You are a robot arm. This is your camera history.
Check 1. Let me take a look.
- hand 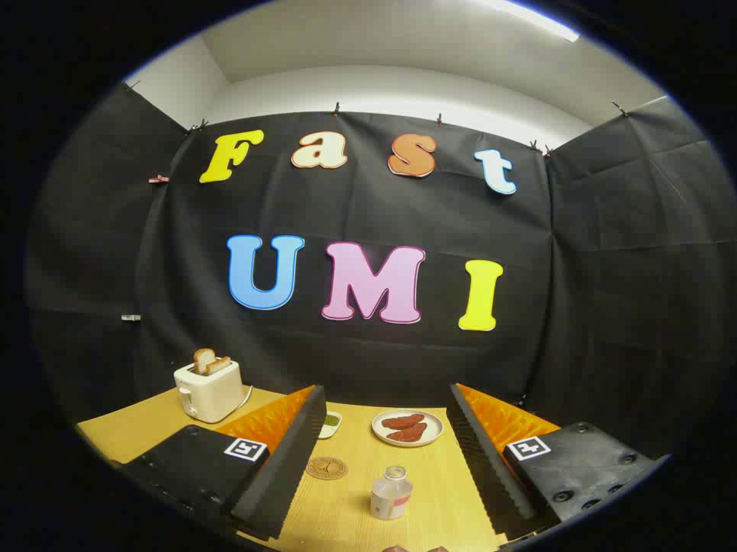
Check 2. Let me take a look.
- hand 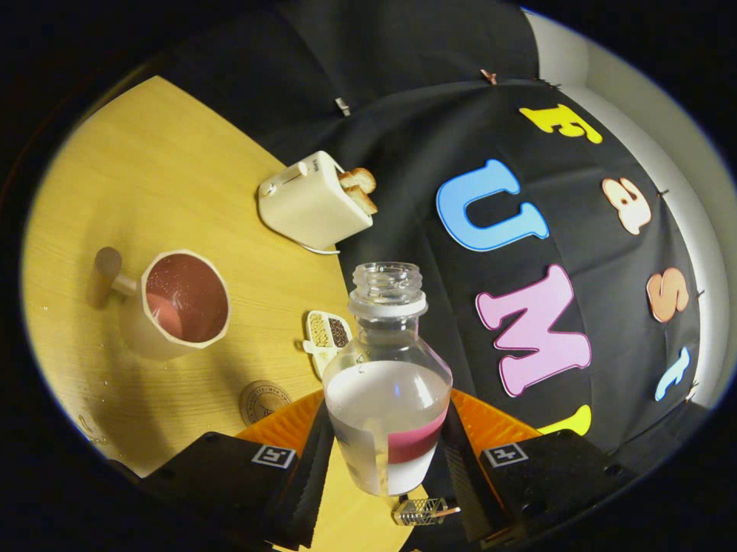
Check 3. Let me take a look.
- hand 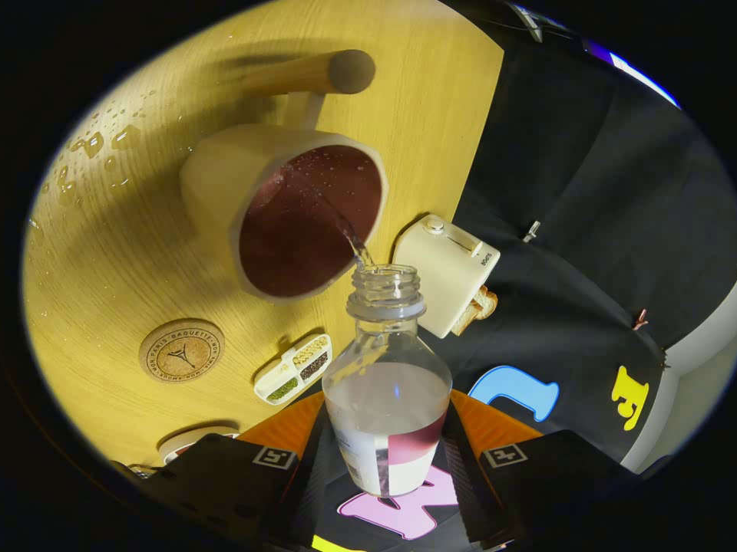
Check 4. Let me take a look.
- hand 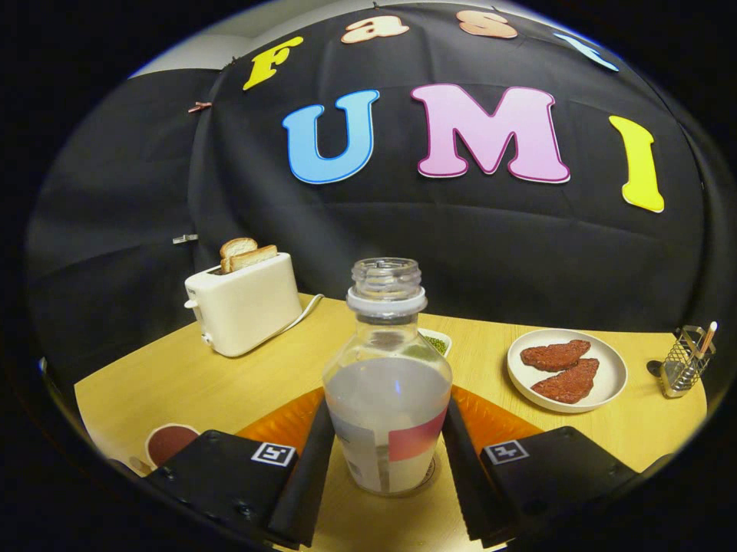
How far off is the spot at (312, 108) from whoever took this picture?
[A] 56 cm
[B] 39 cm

[A] 56 cm

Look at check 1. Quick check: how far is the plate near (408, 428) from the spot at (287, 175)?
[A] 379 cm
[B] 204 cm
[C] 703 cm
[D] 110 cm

[D] 110 cm

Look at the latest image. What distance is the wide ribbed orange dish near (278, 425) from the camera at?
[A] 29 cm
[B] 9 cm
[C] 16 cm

[B] 9 cm

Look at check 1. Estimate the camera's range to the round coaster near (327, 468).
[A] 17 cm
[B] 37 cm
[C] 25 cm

[B] 37 cm

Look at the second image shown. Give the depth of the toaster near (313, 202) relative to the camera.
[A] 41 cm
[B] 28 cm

[A] 41 cm

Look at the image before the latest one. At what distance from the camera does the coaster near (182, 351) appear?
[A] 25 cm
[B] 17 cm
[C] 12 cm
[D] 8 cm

[B] 17 cm

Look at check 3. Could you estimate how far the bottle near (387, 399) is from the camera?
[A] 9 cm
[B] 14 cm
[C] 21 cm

[A] 9 cm

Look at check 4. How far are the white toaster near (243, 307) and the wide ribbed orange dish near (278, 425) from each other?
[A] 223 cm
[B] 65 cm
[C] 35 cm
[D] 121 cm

[C] 35 cm

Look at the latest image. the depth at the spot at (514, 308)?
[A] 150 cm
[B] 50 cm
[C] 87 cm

[B] 50 cm

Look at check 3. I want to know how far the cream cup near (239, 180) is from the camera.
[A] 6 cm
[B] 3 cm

[A] 6 cm

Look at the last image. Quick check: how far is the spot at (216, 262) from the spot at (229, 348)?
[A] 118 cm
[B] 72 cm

[B] 72 cm

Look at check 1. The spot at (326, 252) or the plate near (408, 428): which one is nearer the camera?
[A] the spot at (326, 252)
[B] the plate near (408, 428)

[B] the plate near (408, 428)

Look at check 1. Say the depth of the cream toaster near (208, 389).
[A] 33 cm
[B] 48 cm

[B] 48 cm

